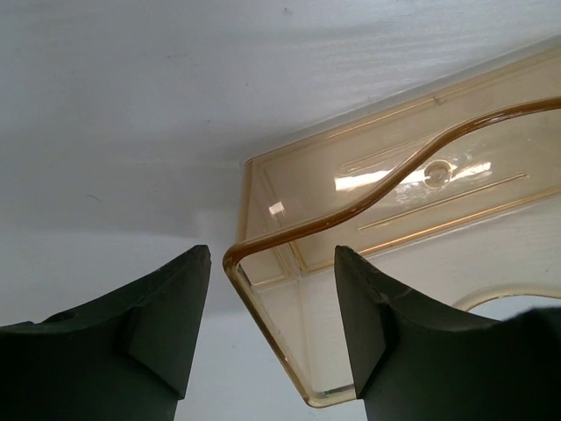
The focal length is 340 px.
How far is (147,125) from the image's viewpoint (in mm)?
130

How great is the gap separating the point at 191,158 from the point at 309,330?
0.117 m

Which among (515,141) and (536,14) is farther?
(515,141)

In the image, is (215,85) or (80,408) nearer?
(80,408)

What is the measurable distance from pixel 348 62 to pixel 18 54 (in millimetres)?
113

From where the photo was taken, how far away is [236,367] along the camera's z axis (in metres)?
0.213

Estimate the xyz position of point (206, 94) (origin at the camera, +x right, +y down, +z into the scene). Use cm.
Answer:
(-2.8, -4.4, 12.6)

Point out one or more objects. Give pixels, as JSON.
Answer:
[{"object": "clear amber plastic container", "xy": [394, 175]}]

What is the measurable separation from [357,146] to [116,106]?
9.4 centimetres

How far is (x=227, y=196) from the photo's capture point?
0.488 ft

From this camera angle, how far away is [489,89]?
132 millimetres

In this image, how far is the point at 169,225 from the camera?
15.5cm

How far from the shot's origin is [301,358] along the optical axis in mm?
198

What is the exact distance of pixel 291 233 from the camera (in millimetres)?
85

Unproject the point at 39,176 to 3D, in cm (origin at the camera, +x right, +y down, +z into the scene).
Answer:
(-9.9, -1.6, 13.8)

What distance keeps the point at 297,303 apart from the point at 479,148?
0.114 m

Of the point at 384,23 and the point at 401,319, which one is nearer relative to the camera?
the point at 401,319

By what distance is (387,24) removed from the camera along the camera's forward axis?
117mm
